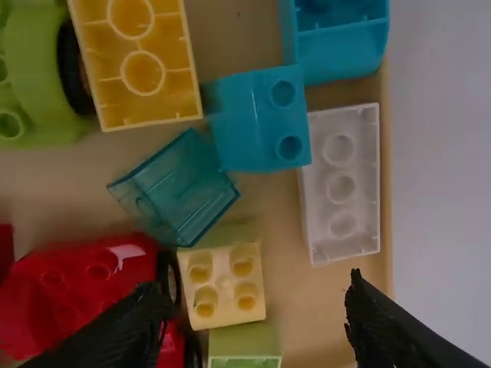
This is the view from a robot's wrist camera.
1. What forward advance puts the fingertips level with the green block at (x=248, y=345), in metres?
0.019
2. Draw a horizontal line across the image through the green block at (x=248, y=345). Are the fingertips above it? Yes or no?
yes
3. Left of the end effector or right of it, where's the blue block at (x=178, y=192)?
left
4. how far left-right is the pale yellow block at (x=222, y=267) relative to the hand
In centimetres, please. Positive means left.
1.2
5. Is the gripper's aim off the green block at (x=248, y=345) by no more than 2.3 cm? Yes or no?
no
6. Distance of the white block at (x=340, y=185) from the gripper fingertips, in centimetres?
5.7
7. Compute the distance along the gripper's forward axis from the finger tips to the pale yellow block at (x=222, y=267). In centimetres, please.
2.3
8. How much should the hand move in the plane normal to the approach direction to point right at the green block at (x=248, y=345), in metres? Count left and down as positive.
(0.002, 0.051)
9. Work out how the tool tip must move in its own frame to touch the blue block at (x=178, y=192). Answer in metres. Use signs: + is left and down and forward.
(0.026, -0.025, 0.023)
